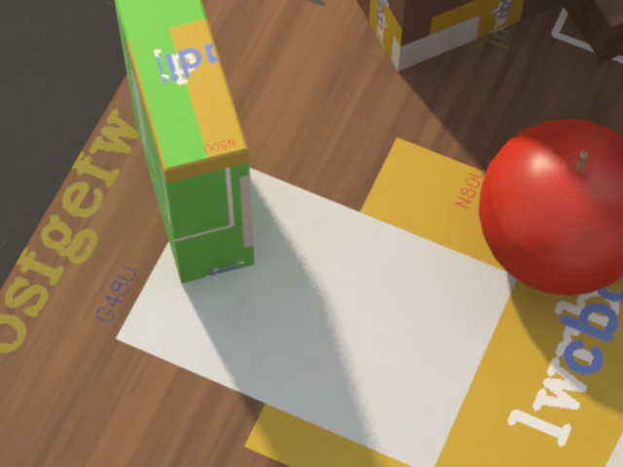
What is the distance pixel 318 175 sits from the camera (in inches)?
25.68

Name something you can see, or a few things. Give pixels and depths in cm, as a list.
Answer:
- box (189,134): 55.8 cm

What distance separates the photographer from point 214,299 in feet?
2.065

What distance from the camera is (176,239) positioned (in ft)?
1.963

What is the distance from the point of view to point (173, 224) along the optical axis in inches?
23.12

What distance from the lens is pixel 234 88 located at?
669mm

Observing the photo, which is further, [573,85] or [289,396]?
[573,85]

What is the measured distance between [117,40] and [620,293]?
37.43 inches

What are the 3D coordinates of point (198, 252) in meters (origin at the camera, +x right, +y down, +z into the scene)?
(-0.040, 0.007, 0.612)

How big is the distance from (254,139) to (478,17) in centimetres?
9.9

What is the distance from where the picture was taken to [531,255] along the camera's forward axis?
0.593 m

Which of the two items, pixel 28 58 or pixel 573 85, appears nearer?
pixel 573 85

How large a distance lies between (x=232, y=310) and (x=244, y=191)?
0.064 meters

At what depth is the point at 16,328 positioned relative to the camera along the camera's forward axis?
62.4 cm

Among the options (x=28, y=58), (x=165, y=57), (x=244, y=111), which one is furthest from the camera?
(x=28, y=58)

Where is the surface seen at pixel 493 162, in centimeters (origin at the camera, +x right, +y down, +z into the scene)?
(6.5, -2.5, 61.1)

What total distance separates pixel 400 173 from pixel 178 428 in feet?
0.428

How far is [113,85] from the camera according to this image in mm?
1498
